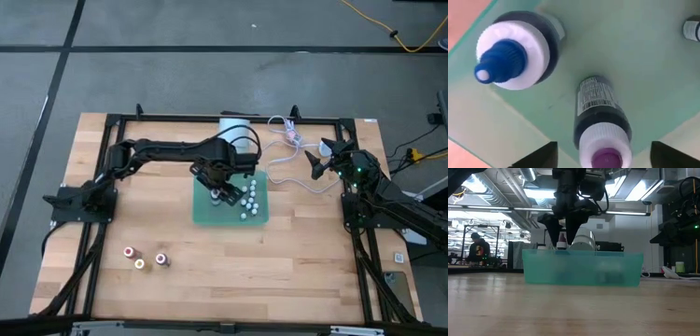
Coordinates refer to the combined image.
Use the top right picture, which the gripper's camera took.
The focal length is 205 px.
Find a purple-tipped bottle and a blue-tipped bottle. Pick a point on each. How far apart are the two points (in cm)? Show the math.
Purple-tipped bottle: at (601, 141), depth ≈ 9.9 cm
Blue-tipped bottle: at (511, 50), depth ≈ 7.2 cm
Offset in the image plane ≈ 4.9 cm
Depth offset = 9.9 − 7.2 = 2.7 cm
Straight-line distance = √(offset in the image plane² + depth offset²) = √(4.9² + 2.7²) = 5.6 cm
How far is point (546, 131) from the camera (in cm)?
20.9
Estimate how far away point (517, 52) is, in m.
0.074
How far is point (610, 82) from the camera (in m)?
0.189
